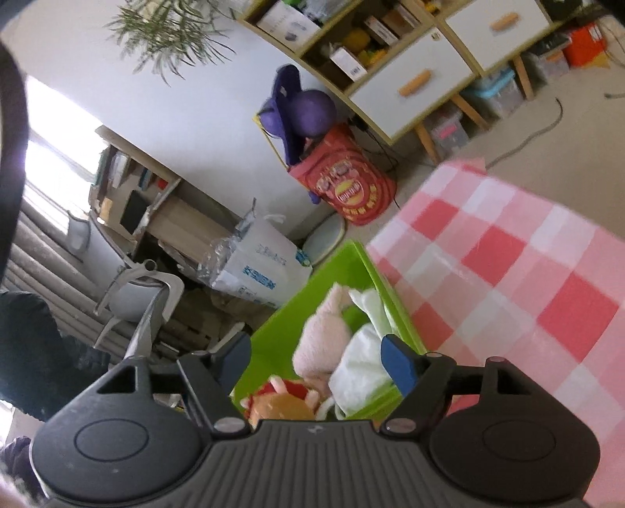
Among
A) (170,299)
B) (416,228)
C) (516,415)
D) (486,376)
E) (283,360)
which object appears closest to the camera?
(516,415)

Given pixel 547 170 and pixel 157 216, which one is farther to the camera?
pixel 157 216

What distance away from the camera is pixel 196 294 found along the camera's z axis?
1789 mm

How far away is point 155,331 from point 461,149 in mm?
1319

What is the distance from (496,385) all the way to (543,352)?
154mm

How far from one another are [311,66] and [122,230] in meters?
1.610

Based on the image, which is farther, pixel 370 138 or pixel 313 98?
pixel 370 138

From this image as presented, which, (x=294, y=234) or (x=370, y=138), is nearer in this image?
(x=370, y=138)

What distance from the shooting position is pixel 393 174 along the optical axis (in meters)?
1.074

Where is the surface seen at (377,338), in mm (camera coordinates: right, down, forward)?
(59, 62, 261)

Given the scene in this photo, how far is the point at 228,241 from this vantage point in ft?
3.784

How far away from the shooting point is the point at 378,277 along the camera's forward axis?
267 mm

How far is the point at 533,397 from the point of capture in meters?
0.055

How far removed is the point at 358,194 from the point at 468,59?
2.005 ft

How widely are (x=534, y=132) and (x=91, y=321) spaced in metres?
2.166

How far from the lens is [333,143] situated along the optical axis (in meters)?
0.906

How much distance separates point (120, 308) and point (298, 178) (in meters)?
1.103

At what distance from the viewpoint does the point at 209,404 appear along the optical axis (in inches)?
2.49

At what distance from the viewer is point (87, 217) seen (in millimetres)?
1078

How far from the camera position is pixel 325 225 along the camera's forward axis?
52.84 inches

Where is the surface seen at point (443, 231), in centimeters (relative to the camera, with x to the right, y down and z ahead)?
(15.2, -4.7, 31.7)

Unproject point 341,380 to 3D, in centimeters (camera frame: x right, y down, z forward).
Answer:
(2.5, 10.0, 25.6)

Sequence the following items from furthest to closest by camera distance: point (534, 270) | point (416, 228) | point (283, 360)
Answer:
point (283, 360) > point (416, 228) > point (534, 270)
